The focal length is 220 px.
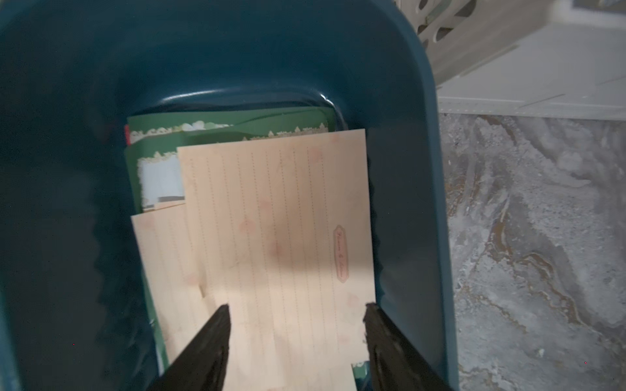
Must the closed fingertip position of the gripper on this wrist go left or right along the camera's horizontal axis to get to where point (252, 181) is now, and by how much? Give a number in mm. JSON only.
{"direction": "left", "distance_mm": 28}

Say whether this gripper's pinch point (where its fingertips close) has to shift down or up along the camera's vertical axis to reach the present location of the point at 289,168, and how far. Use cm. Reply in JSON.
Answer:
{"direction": "up", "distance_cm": 6.3}

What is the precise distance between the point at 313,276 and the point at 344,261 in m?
0.021

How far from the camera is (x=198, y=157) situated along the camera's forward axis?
0.118m

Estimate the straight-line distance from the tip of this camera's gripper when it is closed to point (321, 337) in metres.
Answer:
0.056

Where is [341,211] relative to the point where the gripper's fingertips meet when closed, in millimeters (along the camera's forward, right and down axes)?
(38, 24, -40)

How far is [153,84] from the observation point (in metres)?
0.122

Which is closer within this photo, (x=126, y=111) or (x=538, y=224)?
(x=126, y=111)

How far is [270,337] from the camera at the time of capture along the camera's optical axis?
0.438 ft

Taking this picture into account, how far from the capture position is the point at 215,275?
0.125 metres

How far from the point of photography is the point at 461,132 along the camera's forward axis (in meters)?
0.166

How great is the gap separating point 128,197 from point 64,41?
0.228 ft

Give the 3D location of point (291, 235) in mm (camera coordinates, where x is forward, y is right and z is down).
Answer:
(129, -6, 23)

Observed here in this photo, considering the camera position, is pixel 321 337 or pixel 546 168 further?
pixel 546 168

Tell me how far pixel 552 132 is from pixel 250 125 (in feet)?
0.786

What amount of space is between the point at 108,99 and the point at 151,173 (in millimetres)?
38

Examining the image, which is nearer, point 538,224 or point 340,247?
point 340,247

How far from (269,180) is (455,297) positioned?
0.170 metres

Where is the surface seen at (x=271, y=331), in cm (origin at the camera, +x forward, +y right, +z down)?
(13.3, -1.8, 7.9)

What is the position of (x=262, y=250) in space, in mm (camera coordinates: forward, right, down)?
(128, -22, 31)

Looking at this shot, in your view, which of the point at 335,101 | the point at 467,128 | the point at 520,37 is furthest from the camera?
the point at 467,128

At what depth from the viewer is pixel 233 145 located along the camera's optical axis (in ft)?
0.393

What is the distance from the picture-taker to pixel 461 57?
102mm

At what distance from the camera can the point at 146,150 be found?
0.398ft

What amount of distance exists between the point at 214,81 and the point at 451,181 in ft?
0.585

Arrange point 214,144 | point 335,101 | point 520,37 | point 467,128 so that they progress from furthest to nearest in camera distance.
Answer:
1. point 467,128
2. point 335,101
3. point 214,144
4. point 520,37

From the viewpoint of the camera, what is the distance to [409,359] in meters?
0.064
